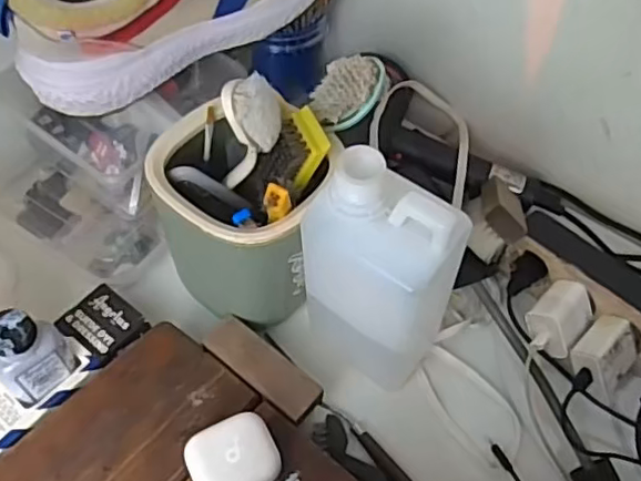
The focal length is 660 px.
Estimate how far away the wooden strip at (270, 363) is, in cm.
48.6
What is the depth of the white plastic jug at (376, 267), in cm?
44.7
